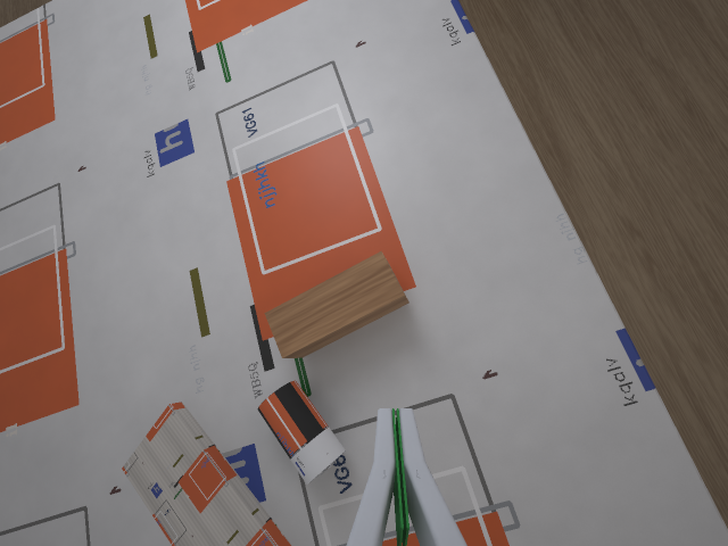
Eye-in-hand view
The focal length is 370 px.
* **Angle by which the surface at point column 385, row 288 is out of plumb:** 90°
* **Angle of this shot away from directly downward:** 17°
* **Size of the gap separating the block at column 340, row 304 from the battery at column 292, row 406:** 1.6cm
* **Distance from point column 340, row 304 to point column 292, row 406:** 7.8cm
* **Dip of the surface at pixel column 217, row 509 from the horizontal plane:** 12°
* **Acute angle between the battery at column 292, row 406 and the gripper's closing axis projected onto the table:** 50°
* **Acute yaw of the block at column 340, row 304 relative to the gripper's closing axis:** 25°
